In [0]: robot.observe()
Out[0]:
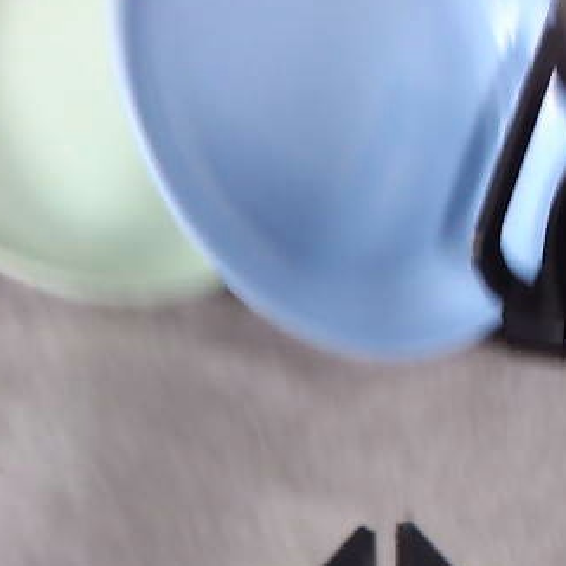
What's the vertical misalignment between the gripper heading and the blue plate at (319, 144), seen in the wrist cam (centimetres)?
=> 4 cm up
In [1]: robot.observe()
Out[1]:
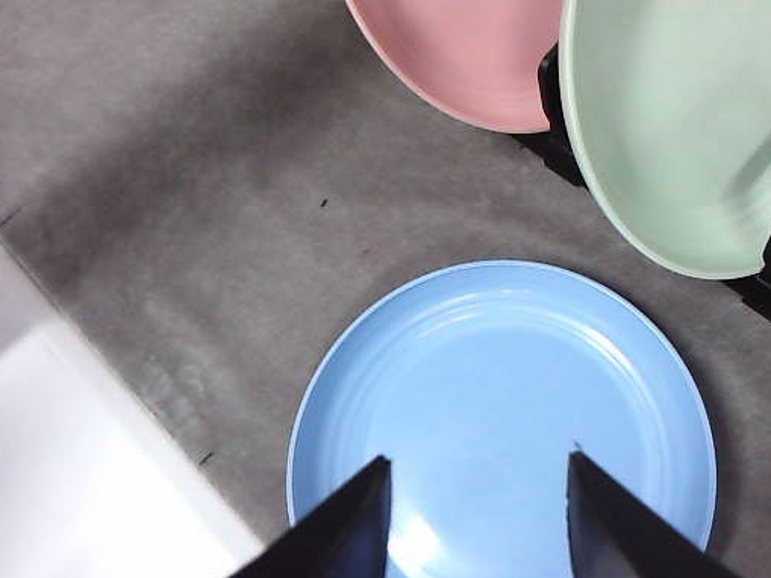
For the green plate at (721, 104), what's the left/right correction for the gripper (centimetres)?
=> 12 cm right
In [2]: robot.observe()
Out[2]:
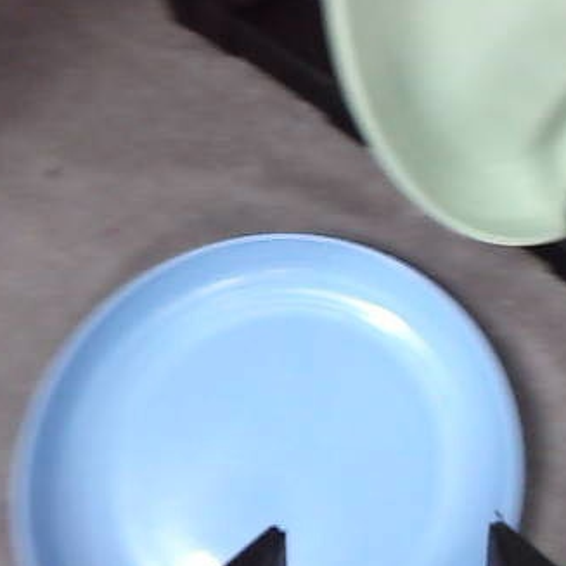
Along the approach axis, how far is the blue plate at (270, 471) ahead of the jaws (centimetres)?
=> about 19 cm
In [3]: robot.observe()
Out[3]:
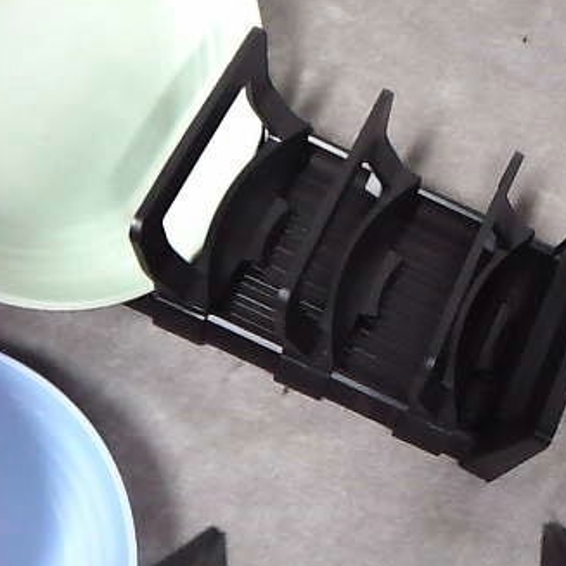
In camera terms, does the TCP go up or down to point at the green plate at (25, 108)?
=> up
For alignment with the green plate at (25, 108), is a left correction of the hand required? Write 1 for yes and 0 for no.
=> 1
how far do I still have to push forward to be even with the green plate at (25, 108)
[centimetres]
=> about 21 cm
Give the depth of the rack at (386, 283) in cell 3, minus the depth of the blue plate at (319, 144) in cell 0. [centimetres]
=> 8 cm
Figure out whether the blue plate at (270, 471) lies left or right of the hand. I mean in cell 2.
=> left
